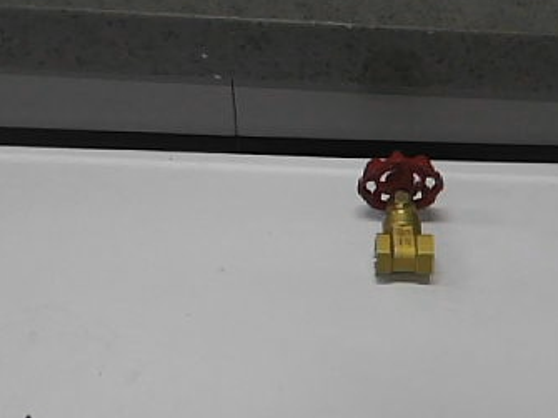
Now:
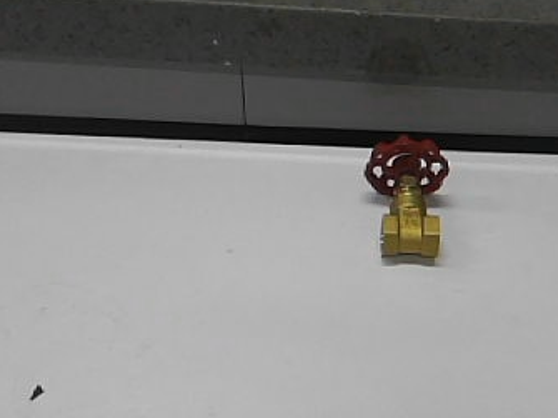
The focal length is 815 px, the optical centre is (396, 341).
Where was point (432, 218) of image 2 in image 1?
[425, 237]
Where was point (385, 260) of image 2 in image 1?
[379, 278]
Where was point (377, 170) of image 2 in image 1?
[370, 185]
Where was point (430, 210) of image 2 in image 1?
[424, 226]
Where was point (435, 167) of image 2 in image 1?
[429, 181]
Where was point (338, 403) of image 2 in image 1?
out of view
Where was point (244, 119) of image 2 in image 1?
[235, 130]
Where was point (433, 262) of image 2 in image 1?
[428, 280]
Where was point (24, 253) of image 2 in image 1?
[13, 275]
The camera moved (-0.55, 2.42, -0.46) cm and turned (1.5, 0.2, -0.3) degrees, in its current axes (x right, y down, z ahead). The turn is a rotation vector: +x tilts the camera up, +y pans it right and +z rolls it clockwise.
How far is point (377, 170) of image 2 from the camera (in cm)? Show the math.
Same point in image 1: (370, 185)
Lens distortion: small
With the camera's turn undone = (370, 185) rotated by (-1.5, -0.2, 0.3) degrees = (368, 207)
Shift in y = 207 - 170 = 37 px
Pixels from centre = 207 - 341 = -134 px
Depth = (focal length * move down - pixels from centre * move ahead) / shift = (815 * 2.42 - (-134) * (-0.46)) / 37 = (1972.3 - 61.64) / 37 = 1910.66 / 37 = 51.6 cm
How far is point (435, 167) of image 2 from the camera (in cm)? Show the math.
Same point in image 1: (429, 181)
Lens distortion: small
With the camera's turn undone = (429, 181) rotated by (-1.5, -0.2, 0.3) degrees = (427, 203)
Shift in y = 203 - 167 = 36 px
Pixels from centre = 203 - 341 = -138 px
Depth = (focal length * move down - pixels from centre * move ahead) / shift = (815 * 2.42 - (-138) * (-0.46)) / 36 = (1972.3 - 63.48) / 36 = 1908.82 / 36 = 53.0 cm
